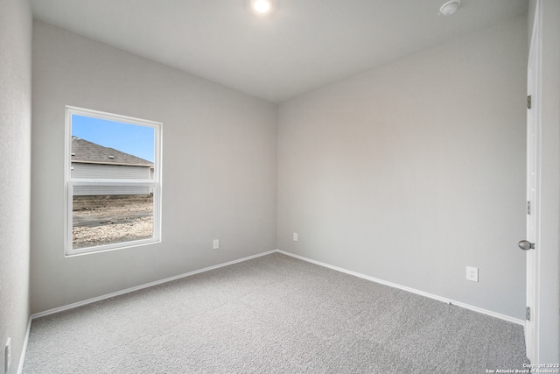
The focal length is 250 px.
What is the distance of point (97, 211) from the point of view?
2611mm

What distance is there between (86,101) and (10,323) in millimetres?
1966

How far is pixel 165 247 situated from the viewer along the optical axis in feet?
9.85

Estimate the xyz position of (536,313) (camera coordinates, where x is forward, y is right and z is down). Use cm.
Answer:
(115, 120, 59)

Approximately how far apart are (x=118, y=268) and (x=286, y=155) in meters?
2.77

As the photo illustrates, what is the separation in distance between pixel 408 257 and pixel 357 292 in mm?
699

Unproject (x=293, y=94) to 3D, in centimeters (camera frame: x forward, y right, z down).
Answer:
(391, 21, -147)

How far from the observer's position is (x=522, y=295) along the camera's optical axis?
2.08 meters

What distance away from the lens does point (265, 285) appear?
2.93 meters

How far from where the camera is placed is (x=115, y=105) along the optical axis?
2.61 metres

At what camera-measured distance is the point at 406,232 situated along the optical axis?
2.78 meters

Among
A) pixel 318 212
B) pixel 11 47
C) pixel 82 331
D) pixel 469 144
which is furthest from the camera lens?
pixel 318 212

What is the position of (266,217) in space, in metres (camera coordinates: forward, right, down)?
(4.18, -0.23, 0.52)

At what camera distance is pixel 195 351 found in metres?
1.76

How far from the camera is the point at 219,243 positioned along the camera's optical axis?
3.54m

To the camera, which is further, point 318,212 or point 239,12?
point 318,212

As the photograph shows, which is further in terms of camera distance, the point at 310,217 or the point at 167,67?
the point at 310,217

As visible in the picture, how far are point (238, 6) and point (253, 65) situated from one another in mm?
971

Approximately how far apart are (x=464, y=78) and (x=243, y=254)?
3.47 m

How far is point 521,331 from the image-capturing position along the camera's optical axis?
77.8 inches

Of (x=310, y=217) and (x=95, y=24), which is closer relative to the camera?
(x=95, y=24)

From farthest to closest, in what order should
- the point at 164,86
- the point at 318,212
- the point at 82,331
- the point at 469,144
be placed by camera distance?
the point at 318,212, the point at 164,86, the point at 469,144, the point at 82,331

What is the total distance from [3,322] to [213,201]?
2356 millimetres
